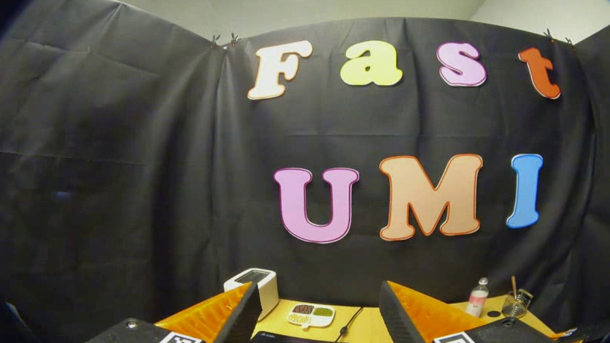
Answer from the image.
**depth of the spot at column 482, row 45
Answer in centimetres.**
63.9

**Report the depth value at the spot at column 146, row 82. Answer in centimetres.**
75.7

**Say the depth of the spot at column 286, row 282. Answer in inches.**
33.4

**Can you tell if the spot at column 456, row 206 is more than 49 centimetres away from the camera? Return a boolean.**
true

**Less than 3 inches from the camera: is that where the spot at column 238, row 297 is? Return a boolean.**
false

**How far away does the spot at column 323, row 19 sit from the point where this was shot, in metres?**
1.072

